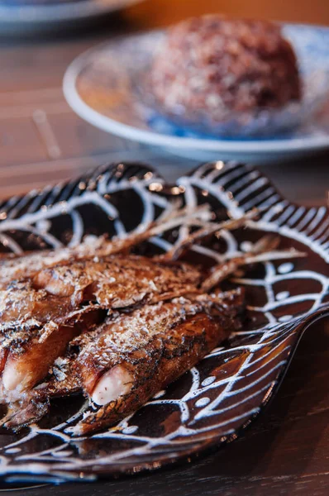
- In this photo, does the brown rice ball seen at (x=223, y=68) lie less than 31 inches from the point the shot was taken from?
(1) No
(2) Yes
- (2) Yes
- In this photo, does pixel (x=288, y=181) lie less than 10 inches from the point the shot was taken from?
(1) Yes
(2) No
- (2) No
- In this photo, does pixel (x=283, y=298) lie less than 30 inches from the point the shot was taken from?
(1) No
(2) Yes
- (2) Yes
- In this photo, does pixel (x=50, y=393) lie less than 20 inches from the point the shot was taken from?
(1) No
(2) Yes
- (2) Yes
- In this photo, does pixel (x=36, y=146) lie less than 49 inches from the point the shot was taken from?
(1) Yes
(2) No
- (1) Yes
